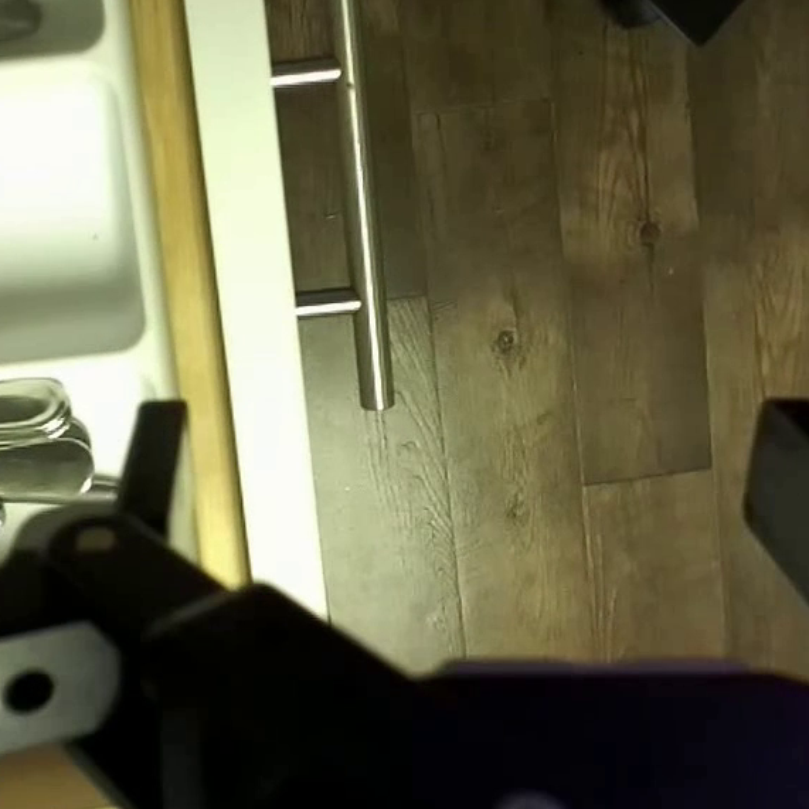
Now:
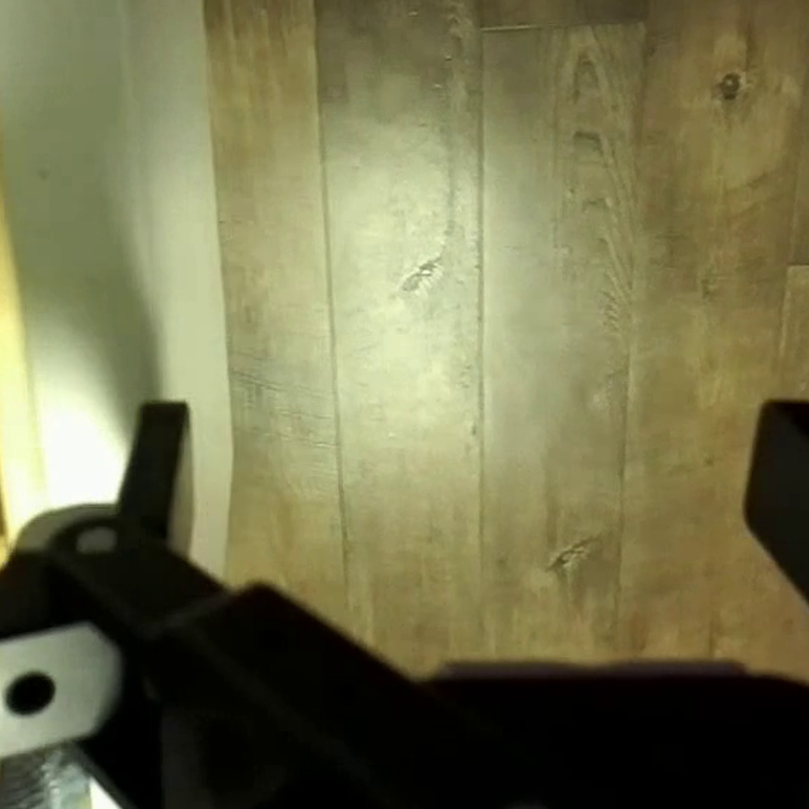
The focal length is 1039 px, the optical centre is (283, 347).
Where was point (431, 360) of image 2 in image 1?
hidden
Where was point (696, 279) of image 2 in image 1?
[505, 505]
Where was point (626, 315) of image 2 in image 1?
[449, 540]
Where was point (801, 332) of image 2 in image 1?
[603, 543]
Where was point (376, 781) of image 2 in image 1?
on the gripper
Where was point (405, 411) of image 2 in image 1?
hidden
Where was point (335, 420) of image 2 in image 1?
hidden
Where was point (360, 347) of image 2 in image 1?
hidden
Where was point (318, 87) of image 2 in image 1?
hidden
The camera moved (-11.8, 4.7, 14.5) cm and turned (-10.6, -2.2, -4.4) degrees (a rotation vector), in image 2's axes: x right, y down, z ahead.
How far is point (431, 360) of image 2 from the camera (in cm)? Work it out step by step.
Same point in image 1: hidden, so can't triangulate
Depth ≈ 104.4 cm
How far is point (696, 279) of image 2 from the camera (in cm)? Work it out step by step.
Same point in image 1: (505, 505)
Lens distortion: small
With the camera's turn undone = (505, 505) rotated by (10.6, 2.2, 4.4) degrees = (539, 330)
Shift in x = 539 − 696 = -157 px
Pixels from centre = 539 − 283 = 256 px
Depth = (focal length × move right − pixels from centre × move ahead) / shift = (1039 × (-11.8) − 256 × 14.5) / (-157) = (-12260.2 − 3712) / (-157) = -15972.2 / (-157) = 101.7 cm
